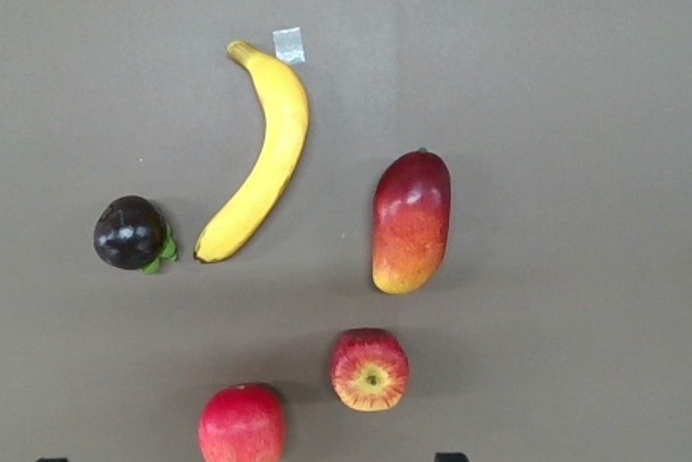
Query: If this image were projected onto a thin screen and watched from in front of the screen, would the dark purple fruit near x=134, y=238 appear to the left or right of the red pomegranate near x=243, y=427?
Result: Left.
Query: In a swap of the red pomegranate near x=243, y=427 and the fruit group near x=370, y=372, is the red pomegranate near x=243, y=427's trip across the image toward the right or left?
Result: Right.
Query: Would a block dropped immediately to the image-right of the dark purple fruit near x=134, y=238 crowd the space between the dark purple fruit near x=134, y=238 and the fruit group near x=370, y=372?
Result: Yes.
